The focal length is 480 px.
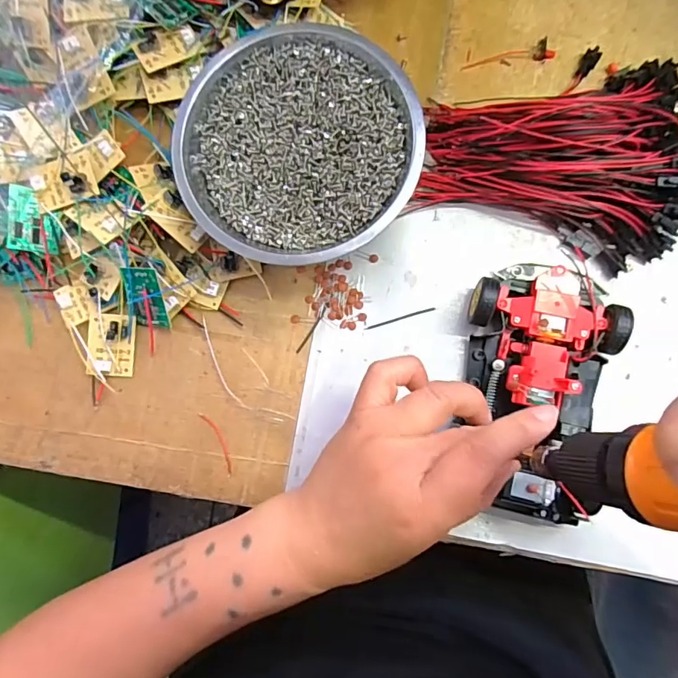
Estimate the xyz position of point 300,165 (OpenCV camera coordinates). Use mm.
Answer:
(-24, -107, 296)

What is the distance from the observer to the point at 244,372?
311 millimetres

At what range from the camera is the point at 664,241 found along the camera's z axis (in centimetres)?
29.6

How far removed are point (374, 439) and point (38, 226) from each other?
25.4cm

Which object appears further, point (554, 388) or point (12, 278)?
point (12, 278)

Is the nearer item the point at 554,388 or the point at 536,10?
the point at 554,388

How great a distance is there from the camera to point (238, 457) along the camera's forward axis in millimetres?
308

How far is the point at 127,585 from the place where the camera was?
25.2 cm

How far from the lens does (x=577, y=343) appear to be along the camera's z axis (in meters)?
0.28

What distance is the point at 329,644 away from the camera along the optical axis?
0.28 metres

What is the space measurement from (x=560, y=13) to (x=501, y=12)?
39mm

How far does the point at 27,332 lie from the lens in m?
0.32

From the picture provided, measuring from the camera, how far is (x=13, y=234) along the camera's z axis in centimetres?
30.2

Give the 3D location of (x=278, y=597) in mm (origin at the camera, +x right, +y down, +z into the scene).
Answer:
(-31, 130, 241)

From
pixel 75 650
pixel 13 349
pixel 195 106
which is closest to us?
pixel 75 650

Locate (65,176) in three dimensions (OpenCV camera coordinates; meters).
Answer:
(-0.169, -0.101, 0.294)

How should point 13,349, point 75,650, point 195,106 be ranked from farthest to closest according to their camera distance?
point 13,349, point 195,106, point 75,650

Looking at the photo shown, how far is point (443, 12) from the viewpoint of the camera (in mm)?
330

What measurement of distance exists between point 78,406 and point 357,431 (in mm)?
199

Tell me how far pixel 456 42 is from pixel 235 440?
0.30m

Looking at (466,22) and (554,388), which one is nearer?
(554,388)

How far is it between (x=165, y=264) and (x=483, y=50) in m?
0.26

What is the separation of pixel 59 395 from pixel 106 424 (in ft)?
0.13
